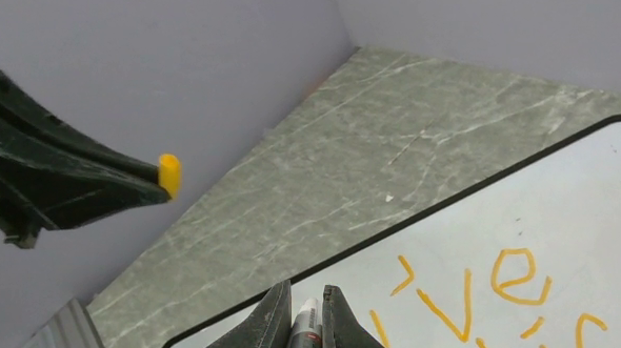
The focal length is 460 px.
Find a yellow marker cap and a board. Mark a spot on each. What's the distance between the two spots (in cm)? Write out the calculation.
Yellow marker cap: pixel (169, 163), depth ≈ 30.7 cm
Board: pixel (575, 270), depth ≈ 31.8 cm
Offset across the image ≈ 28.9 cm
Depth offset = 31.8 - 30.7 = 1.1 cm
Straight-line distance = sqrt(offset across the image^2 + depth offset^2) = sqrt(28.9^2 + 1.1^2) = 28.9 cm
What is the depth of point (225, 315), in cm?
36.6
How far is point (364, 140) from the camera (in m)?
0.718
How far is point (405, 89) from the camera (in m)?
0.751
